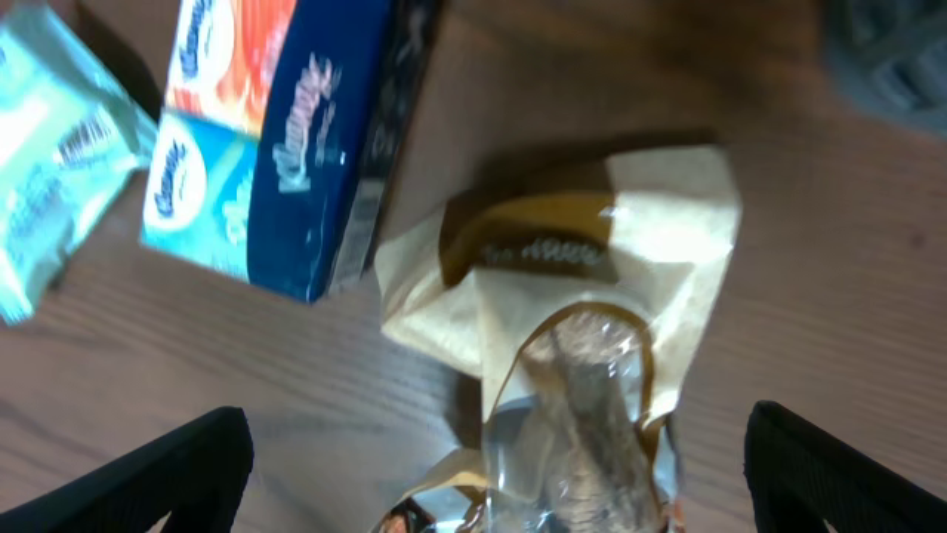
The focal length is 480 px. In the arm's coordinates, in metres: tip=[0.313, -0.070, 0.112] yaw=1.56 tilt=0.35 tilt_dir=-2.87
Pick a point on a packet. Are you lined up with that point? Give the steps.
Packet: pixel (551, 283)
Going straight down, the gripper lands at: (493, 352)
Offset right in the picture ≈ 0.018 m
Offset up in the picture ≈ 0.019 m
Picture right, in the arm's axes = (cos(yaw), sin(yaw)) = (cos(1.56), sin(1.56)) = (0.011, 1.000)
Picture up, in the arm's axes = (-sin(yaw), cos(yaw)) = (-1.000, 0.011)
Move = offset right × picture right + offset up × picture up = 0.018 × (0.011, 1.000) + 0.019 × (-1.000, 0.011) = (-0.019, 0.018) m
Goal = tip + move = (0.313, -0.070) + (-0.019, 0.018) = (0.294, -0.052) m
Distance to move = √((-0.019)² + 0.018²) = 0.026 m
Lined up (within 0.02 m)? 0.026 ≥ 0.02, so no
